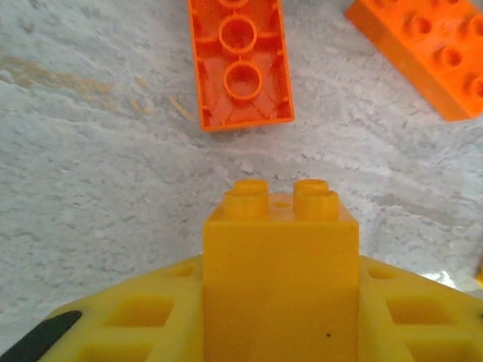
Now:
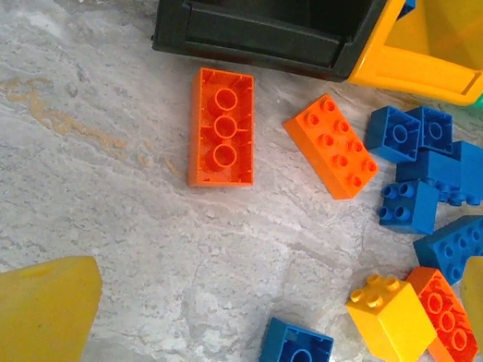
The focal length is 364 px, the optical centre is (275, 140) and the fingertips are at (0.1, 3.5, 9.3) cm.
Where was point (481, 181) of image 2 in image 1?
out of view
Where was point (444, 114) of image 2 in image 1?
out of view
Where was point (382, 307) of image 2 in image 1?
out of view
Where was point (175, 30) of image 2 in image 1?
out of view
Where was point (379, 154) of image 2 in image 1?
out of view
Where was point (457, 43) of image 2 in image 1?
out of view
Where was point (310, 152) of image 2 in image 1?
[395, 52]
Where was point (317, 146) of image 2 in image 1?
[403, 39]
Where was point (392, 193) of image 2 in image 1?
out of view
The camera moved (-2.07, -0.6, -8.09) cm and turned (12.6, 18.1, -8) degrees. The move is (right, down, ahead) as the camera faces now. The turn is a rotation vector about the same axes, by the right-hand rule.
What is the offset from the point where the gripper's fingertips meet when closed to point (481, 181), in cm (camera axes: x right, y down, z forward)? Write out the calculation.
Match in image 1: out of view, so can't triangulate
Depth by eye ≈ 26.8 cm
Right of the camera ≈ 15.4 cm
Down from the camera ≈ 3.0 cm
Offset = (right, down, depth) - fingertips = (15.4, 3.0, 26.8) - (0.1, 3.5, 9.3) = (15.3, -0.5, 17.5) cm
Would the fingertips close on that exact spot? no
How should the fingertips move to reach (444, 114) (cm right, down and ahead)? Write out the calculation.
Match in image 1: out of view, so can't triangulate
Depth by eye ≈ 27.5 cm
Right of the camera ≈ 12.9 cm
Down from the camera ≈ -2.1 cm
Offset = (right, down, depth) - fingertips = (12.9, -2.1, 27.5) - (0.1, 3.5, 9.3) = (12.8, -5.6, 18.2) cm
Would the fingertips close on that exact spot? no
